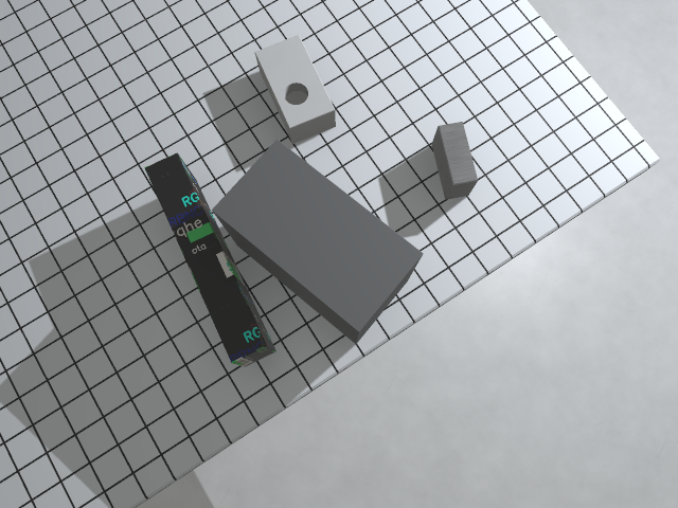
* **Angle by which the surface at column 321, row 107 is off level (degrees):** 1
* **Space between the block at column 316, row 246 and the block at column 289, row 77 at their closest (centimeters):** 4
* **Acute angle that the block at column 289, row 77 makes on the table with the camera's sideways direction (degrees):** 66
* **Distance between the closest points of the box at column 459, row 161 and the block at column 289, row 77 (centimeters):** 9
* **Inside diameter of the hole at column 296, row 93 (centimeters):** 2
